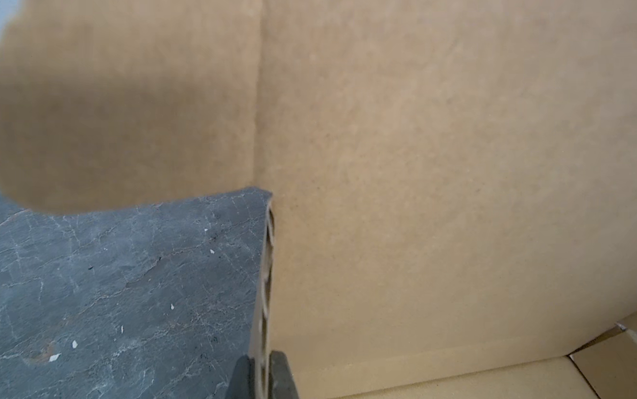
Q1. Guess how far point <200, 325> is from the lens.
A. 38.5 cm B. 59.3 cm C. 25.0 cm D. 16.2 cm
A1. C

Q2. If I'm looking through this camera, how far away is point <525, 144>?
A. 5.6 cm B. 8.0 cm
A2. B

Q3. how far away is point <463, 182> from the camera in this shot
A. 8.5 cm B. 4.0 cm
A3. A

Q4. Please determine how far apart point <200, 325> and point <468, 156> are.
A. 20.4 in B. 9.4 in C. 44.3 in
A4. B

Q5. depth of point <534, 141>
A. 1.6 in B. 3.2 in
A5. B

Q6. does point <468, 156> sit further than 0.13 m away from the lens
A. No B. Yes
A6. A

